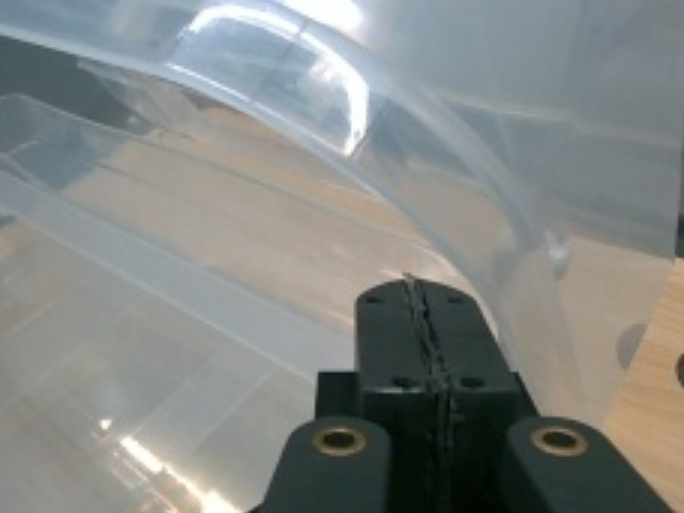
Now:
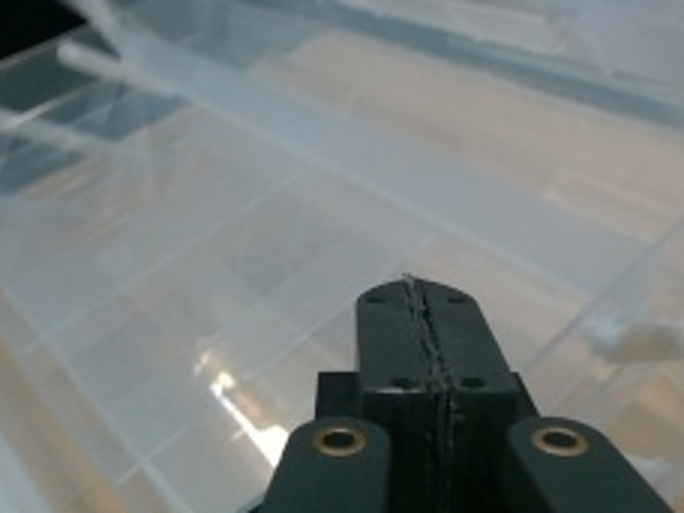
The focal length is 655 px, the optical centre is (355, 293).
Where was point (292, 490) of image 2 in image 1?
on the gripper
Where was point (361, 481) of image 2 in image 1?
on the gripper
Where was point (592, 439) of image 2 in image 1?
on the gripper
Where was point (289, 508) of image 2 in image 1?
on the gripper
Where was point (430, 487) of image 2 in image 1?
on the gripper
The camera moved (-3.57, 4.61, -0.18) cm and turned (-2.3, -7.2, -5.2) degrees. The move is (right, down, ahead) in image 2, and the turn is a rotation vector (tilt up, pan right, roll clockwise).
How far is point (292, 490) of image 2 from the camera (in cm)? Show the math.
In image 1: it moves with the camera, so can't triangulate
Estimated depth ≈ 6.6 cm
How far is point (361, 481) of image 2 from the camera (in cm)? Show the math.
In image 1: it moves with the camera, so can't triangulate
Estimated depth ≈ 6.7 cm
